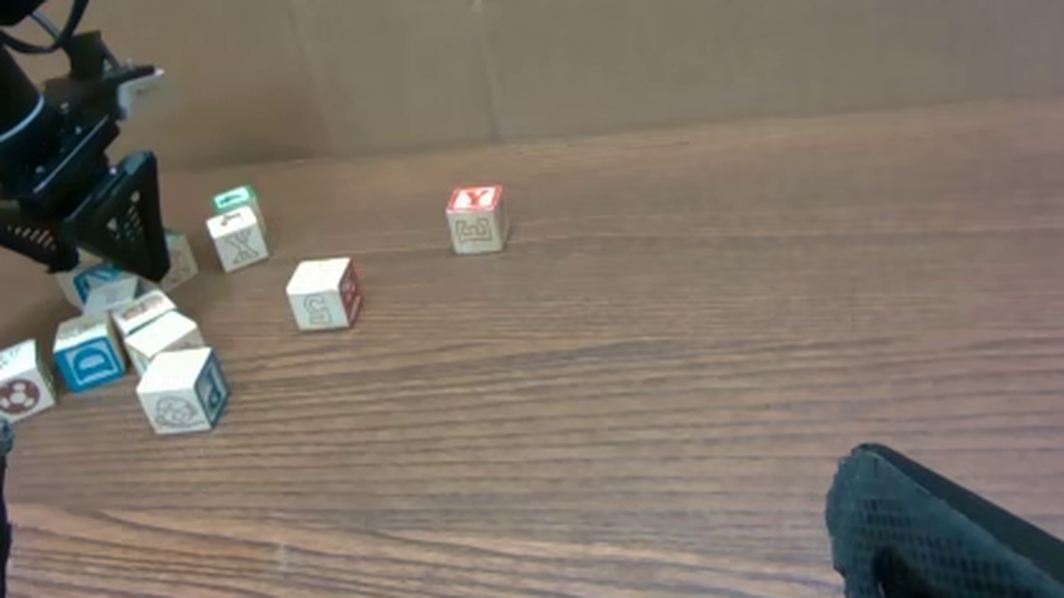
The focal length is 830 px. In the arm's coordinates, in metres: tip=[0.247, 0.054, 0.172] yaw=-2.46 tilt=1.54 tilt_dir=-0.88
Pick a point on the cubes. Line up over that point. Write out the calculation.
Cubes: pixel (181, 391)
Where the gripper would land: below the image
Error right in the image: about -0.162 m
Error up in the image: about 0.237 m
Image right, in the arm's axes = (cos(yaw), sin(yaw)) = (cos(-2.46), sin(-2.46)) = (-0.777, -0.630)
Image up, in the arm's axes = (-sin(yaw), cos(yaw)) = (0.630, -0.777)
Move = error right * image right + error up * image up = -0.162 * (-0.777, -0.630) + 0.237 * (0.630, -0.777) = (0.275, -0.082) m
New position = tip + move = (0.247, 0.054) + (0.275, -0.082) = (0.522, -0.028) m
Length of the move = sqrt(0.275^2 + (-0.082)^2) = 0.287 m
Lined up before moving (within 0.02 m)? 0.287 >= 0.02, so no
